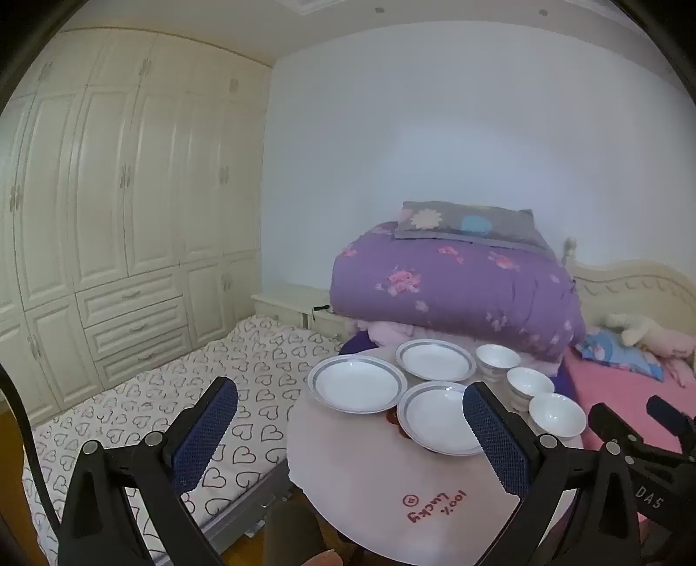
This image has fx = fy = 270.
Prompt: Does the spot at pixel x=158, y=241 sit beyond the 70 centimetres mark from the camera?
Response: yep

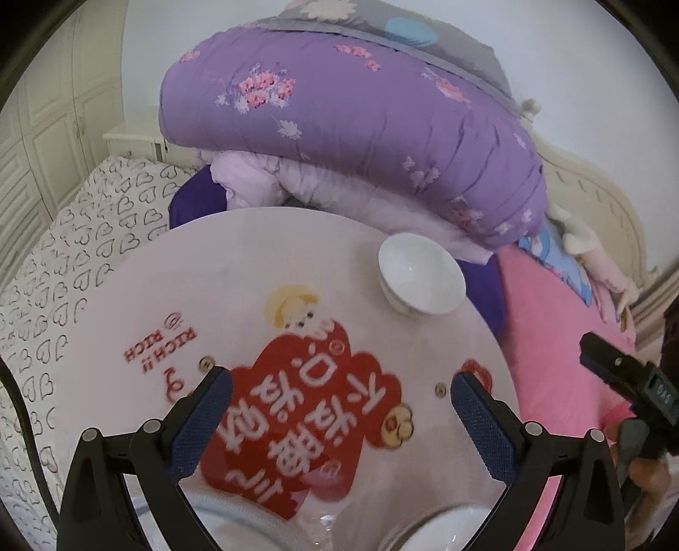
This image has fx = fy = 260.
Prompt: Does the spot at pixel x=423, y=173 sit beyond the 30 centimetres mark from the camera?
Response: yep

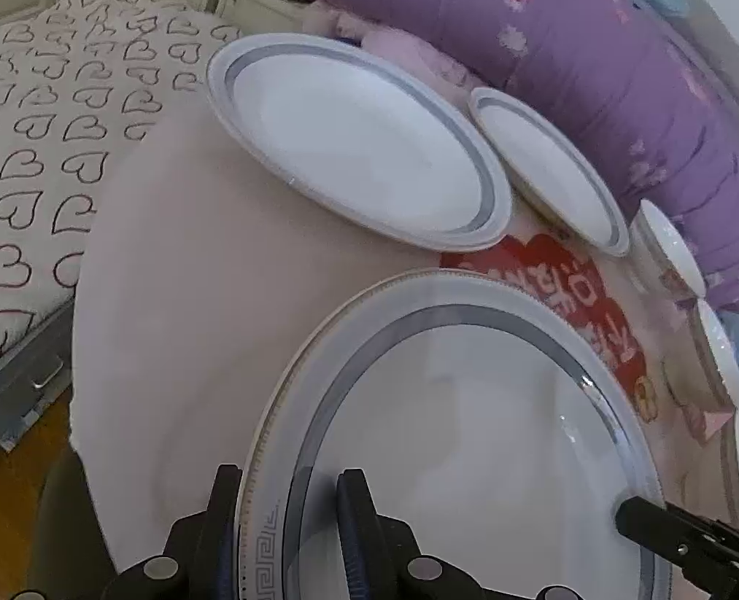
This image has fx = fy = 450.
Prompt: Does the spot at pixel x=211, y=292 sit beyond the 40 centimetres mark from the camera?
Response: nope

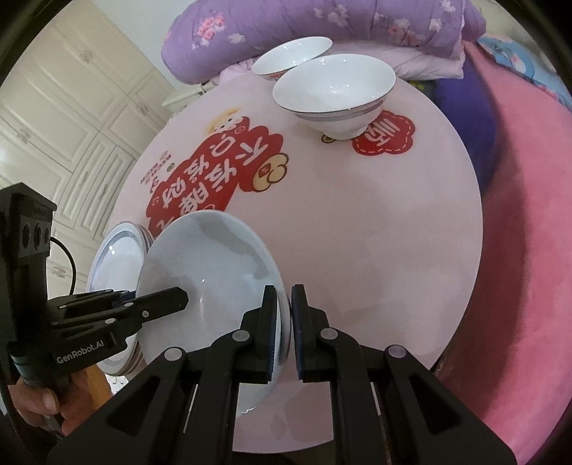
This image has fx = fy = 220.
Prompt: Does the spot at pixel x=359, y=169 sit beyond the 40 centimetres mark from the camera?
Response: nope

